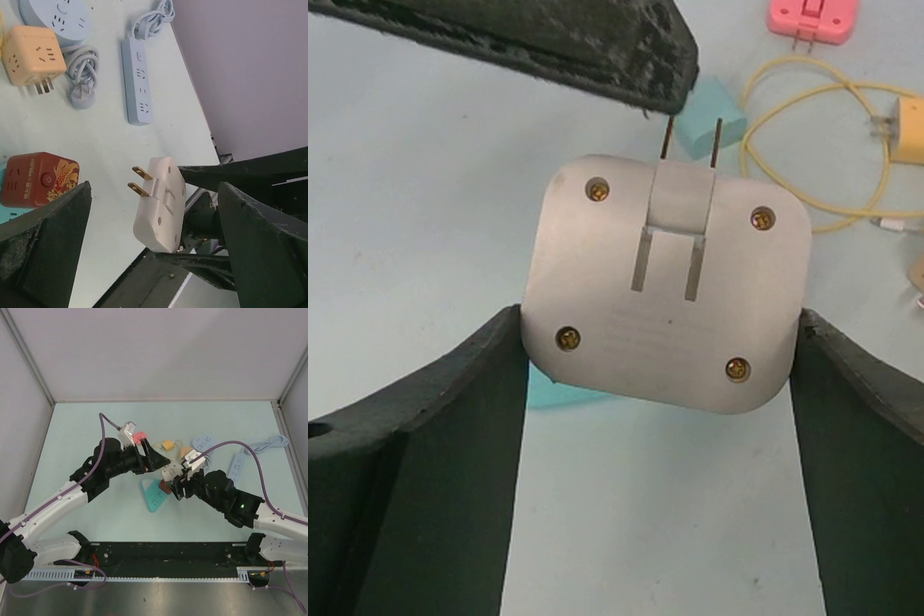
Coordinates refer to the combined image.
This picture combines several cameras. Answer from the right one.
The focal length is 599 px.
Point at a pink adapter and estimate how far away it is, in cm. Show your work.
Location: (813, 4)
Opposite edges: (770, 0), (855, 14)
Size in pixels = sqrt((855 - 770)**2 + (14 - 0)**2) = 86 px
Real size ~ 6.5 cm
Depth = focal length * real size / size in pixels = 599 * 6.5 / 86 = 45.3 cm
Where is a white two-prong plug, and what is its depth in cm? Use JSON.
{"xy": [663, 284], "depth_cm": 13.7}
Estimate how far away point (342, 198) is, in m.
0.411
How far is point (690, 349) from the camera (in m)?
0.135
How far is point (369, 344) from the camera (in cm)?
36.6
